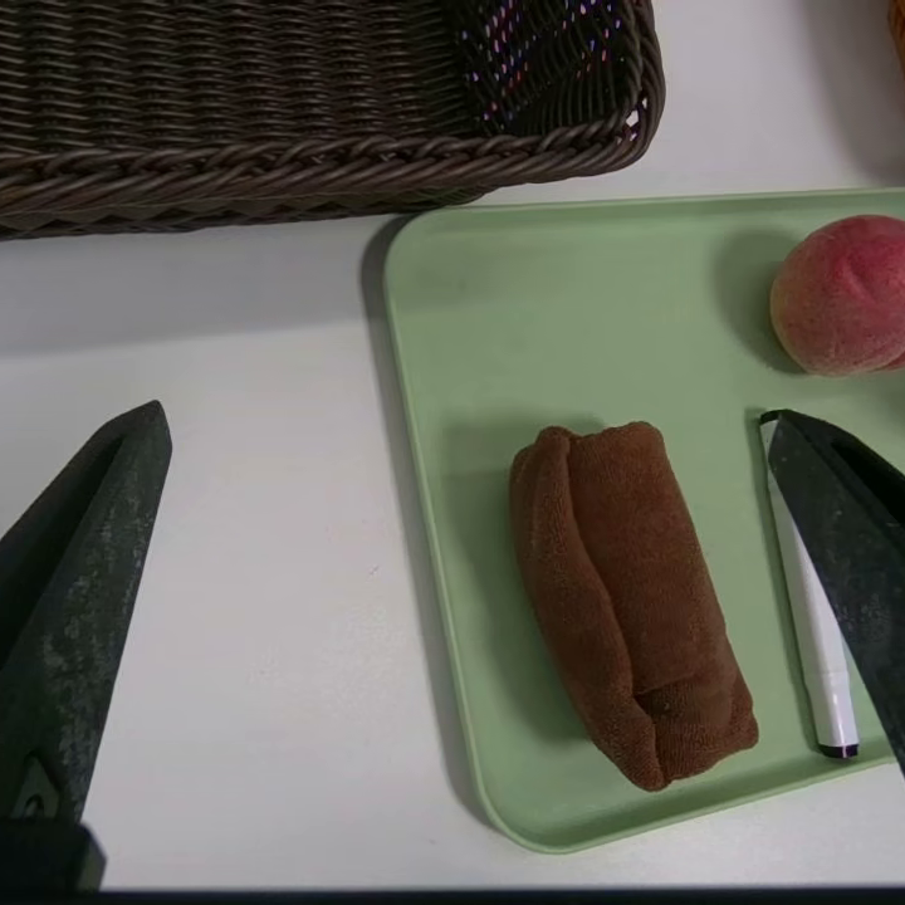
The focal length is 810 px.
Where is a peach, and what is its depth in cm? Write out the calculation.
Pixel: (866, 293)
Endpoints: (856, 216), (875, 370)
Size in pixels = √((875 - 856)² + (370 - 216)²) = 155 px
True size ≈ 6.7 cm
Distance = focal length · true size / size in pixels = 810 · 6.7 / 155 = 35.0 cm
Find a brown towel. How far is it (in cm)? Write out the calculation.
Pixel: (610, 551)
Endpoints: (564, 430), (688, 776)
Size in pixels = √((688 - 564)² + (776 - 430)²) = 368 px
True size ≈ 12.9 cm
Distance = focal length · true size / size in pixels = 810 · 12.9 / 368 = 28.4 cm
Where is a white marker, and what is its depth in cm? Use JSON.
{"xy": [822, 651], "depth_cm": 34.6}
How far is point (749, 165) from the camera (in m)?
0.42
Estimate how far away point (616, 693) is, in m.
0.28
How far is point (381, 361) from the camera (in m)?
0.35
